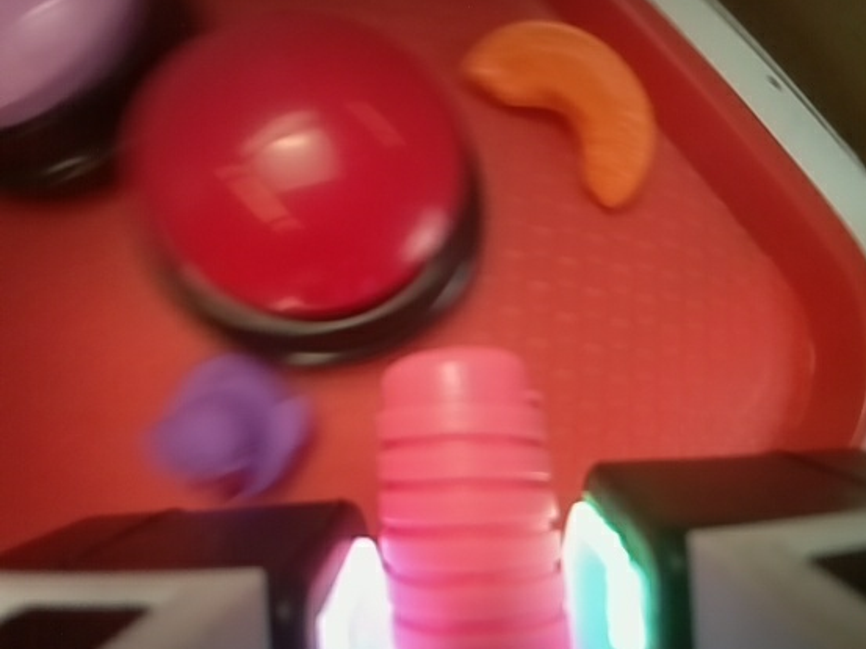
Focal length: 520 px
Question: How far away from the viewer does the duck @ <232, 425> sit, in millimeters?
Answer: 112 mm.

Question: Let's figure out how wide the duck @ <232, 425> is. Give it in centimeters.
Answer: 3 cm.

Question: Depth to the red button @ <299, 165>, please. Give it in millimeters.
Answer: 112 mm.

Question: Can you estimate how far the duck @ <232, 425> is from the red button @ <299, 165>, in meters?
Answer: 0.06 m.

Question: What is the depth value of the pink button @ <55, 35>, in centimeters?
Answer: 11 cm.

